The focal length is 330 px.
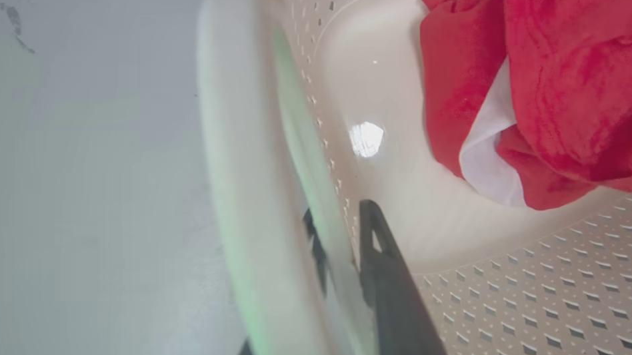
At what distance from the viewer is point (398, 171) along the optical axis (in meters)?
0.244

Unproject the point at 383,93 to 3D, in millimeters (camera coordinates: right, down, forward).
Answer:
(49, -61, 235)

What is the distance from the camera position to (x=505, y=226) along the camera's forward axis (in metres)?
0.246

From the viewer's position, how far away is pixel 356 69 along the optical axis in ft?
0.777

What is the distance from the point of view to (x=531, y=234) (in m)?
0.243

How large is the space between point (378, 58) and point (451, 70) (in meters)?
0.053

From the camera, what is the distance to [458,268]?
9.69 inches

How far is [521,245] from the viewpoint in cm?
24.2

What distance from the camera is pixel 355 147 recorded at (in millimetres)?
244

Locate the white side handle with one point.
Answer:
(227, 160)

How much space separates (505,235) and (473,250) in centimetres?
2.8

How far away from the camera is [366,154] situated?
243 millimetres

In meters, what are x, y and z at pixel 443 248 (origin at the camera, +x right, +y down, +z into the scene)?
(0.104, 0.058, 0.258)
